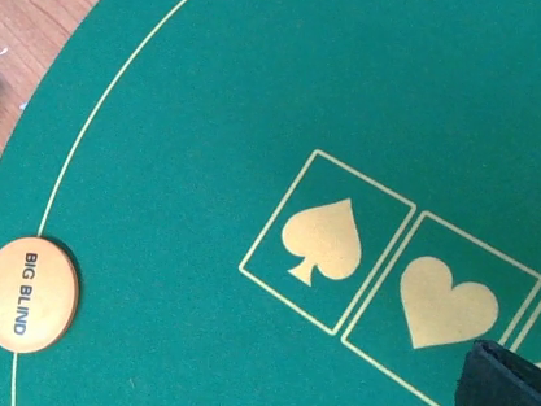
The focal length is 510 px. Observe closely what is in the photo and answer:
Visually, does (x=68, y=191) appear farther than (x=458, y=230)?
Yes

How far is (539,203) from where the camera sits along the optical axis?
0.181m

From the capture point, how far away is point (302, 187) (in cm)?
19.7

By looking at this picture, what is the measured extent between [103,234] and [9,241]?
1.87 inches

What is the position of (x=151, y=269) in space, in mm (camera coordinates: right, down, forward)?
(-49, 27, 204)

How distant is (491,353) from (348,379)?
9.9cm

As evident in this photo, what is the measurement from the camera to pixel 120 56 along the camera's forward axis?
0.223 metres

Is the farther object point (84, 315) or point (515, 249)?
point (84, 315)

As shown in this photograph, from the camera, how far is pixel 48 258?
209mm

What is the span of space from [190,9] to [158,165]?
0.072 metres

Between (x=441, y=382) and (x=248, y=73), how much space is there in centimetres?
13.5

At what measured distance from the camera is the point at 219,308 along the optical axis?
0.196 metres

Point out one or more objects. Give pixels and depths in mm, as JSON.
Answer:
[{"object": "green mat", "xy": [382, 42], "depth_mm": 201}]

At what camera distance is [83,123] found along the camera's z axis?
22.1 centimetres

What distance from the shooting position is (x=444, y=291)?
0.182 metres

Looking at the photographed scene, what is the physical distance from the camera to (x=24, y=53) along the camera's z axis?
0.779 ft

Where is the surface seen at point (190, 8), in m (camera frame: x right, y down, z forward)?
(-0.036, -0.087, 0.220)
